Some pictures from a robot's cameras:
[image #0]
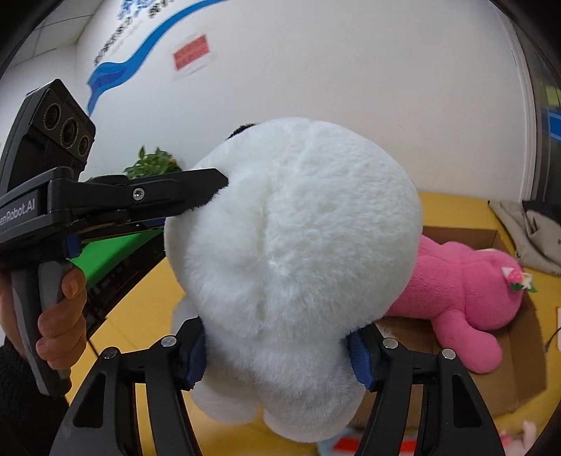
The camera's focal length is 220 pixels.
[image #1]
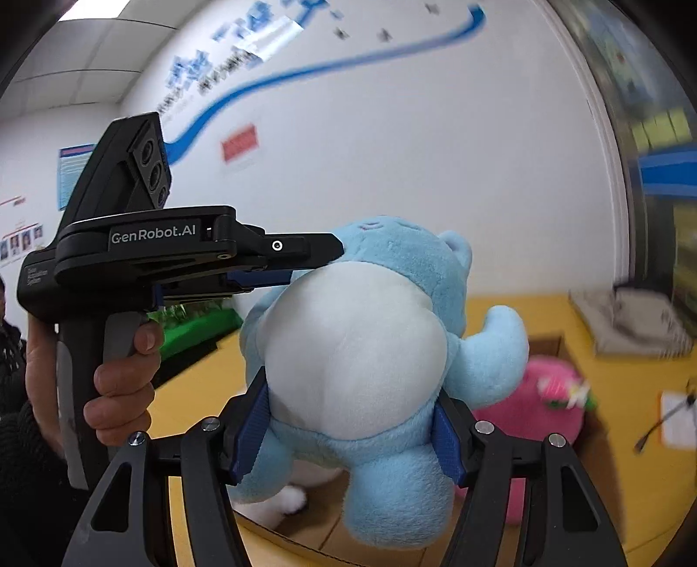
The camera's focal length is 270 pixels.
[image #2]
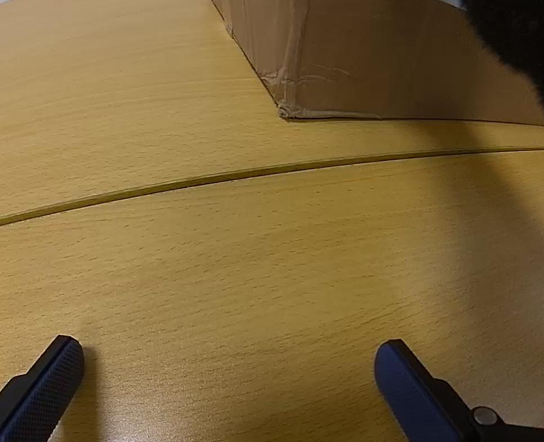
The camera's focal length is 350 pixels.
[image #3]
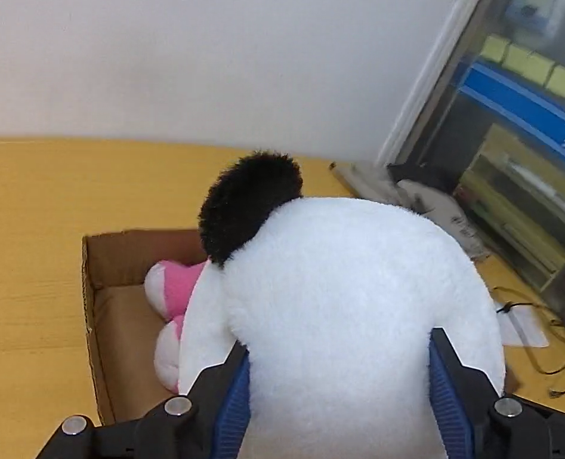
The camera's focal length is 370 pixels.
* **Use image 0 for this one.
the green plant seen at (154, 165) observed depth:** 96 centimeters
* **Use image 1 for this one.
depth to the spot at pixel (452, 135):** 66 centimeters
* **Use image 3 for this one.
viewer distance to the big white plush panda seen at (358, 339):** 10 centimeters
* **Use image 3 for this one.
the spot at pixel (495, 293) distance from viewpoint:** 70 centimeters
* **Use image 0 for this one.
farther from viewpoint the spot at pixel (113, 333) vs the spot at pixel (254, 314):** the spot at pixel (113, 333)
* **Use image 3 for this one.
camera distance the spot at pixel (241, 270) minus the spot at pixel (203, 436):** 5 centimeters
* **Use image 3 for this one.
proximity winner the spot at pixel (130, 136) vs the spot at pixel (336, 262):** the spot at pixel (336, 262)
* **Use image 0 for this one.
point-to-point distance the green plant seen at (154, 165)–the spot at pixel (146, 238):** 39 centimeters
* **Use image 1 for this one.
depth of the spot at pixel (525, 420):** 20 centimeters
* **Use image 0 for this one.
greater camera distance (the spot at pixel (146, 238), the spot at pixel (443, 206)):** the spot at pixel (146, 238)
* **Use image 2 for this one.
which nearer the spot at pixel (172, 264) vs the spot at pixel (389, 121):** the spot at pixel (172, 264)
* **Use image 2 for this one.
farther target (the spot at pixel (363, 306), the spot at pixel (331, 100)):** the spot at pixel (331, 100)
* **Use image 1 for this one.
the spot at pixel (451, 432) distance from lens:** 8 centimeters
